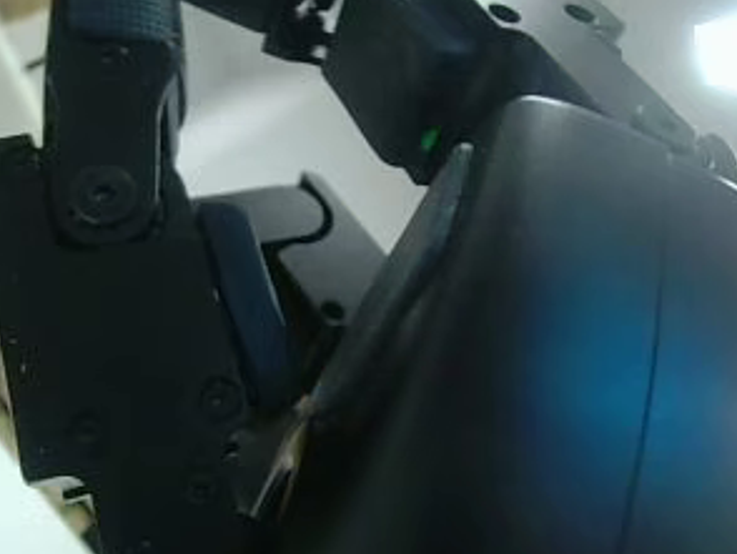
- real distance point [1, 101] to point [525, 314]: 0.288 meters
- point [46, 462] depth from viewpoint: 0.068 meters
- point [525, 314] distance from viewpoint: 0.062 meters
- point [522, 507]/point [1, 101] farther from lens: point [1, 101]
